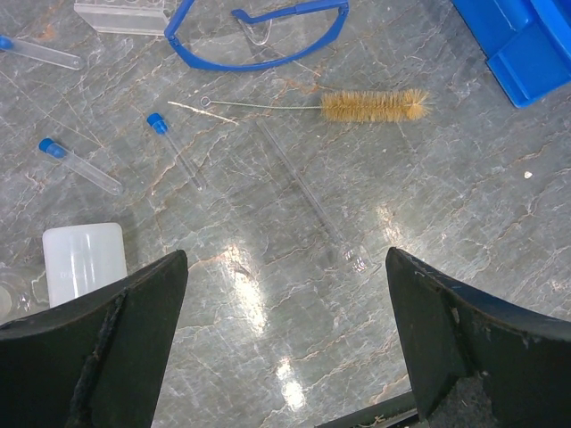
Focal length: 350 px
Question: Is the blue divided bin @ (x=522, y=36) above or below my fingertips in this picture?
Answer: In the picture, the blue divided bin @ (x=522, y=36) is above the fingertips.

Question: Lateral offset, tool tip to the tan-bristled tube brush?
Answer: About 1.9 inches to the right, I think.

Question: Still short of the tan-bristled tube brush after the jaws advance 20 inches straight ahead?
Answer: no

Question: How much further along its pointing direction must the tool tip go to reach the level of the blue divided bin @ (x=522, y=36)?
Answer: Looks like 8.1 inches.

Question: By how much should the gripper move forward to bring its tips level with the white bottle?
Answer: 2.9 inches in the pointing direction.

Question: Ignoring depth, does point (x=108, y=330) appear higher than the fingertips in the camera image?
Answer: No.

